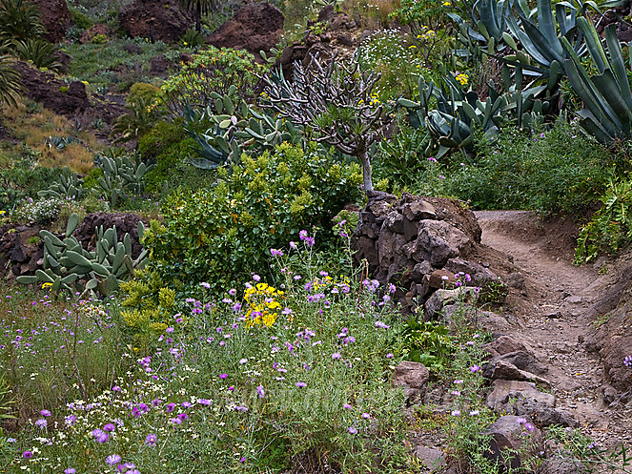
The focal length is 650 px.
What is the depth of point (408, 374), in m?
3.902
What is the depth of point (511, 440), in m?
2.867
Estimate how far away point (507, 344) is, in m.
4.023
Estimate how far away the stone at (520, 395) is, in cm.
342.4
